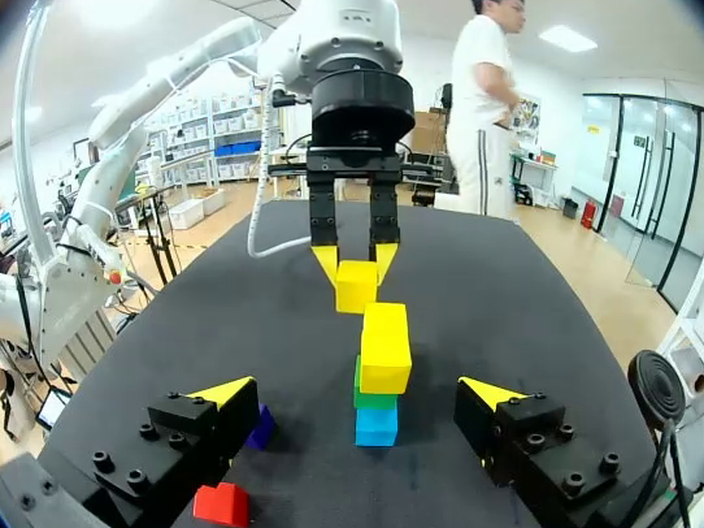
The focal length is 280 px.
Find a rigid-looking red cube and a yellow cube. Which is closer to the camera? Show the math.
Rigid-looking red cube: pixel (230, 502), depth ≈ 11.7 cm
Yellow cube: pixel (356, 288), depth ≈ 20.7 cm
Depths: 11.7 < 20.7
Closer: rigid-looking red cube
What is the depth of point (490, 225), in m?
0.606
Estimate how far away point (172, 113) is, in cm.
345.8
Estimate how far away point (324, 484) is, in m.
0.162
